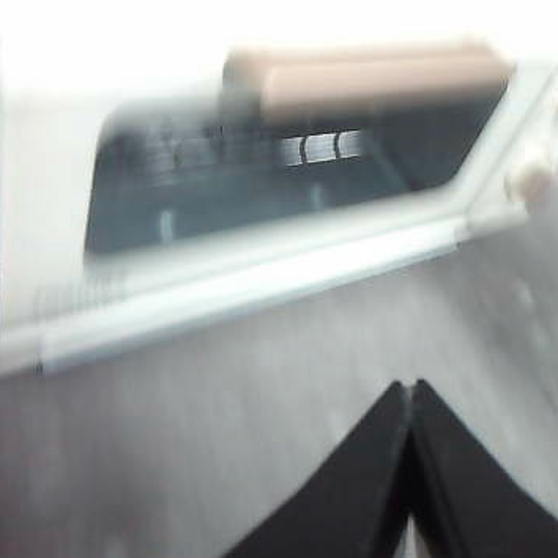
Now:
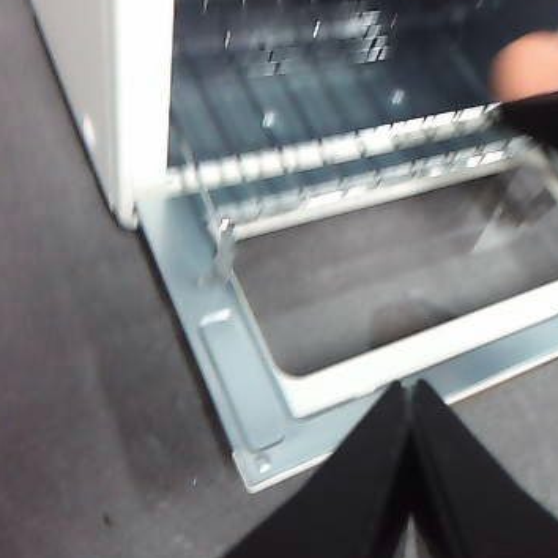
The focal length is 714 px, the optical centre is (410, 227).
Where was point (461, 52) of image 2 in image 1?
[381, 147]
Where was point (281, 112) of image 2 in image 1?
[182, 211]
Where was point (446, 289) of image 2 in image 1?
hidden
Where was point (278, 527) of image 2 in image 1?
on the gripper
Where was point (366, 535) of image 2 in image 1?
on the gripper
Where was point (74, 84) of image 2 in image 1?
out of view
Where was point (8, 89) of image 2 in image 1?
out of view
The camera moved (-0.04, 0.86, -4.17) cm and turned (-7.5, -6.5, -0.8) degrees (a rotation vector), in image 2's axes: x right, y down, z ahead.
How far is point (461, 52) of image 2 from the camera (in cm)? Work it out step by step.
In image 1: (381, 147)
Lens distortion: small
Without the rotation = (381, 147) rotated by (7.5, 6.5, 0.8) degrees = (464, 50)
Parallax in x = 464 - 461 = 3 px, too small to triangulate
Depth by eye ≈ 57.5 cm
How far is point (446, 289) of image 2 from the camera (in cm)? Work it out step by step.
In image 1: hidden, so can't triangulate
Depth by eye ≈ 46.4 cm
